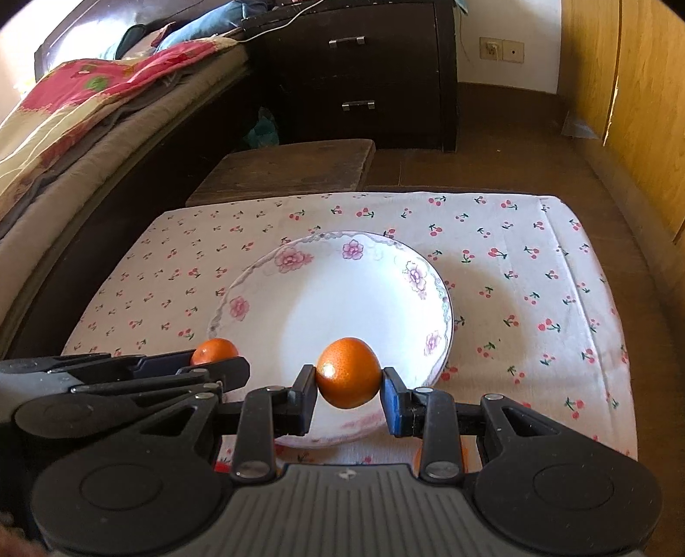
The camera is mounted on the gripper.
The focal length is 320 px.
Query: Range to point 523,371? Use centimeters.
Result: It's 20.3 cm away.
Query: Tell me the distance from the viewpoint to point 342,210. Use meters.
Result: Roughly 0.365 m.
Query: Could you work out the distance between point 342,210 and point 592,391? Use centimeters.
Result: Close to 30.9 cm.
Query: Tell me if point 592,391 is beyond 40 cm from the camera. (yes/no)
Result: No.
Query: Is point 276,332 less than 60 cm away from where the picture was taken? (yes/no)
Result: Yes.
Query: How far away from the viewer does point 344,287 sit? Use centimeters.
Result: 28.1 cm from the camera.
